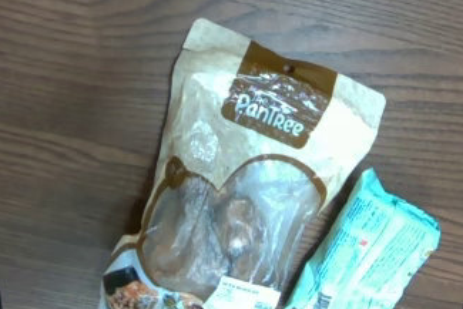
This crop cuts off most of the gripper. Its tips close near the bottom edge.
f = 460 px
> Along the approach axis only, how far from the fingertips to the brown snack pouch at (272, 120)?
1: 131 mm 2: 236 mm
2
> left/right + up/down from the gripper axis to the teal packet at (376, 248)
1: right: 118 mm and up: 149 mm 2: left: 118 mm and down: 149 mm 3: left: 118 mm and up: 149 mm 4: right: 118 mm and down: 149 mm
4
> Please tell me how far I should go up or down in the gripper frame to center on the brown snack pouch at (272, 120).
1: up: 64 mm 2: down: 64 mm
2
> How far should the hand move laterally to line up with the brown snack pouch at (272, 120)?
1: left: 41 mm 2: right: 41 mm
2
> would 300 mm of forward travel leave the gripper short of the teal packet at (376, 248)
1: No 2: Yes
1
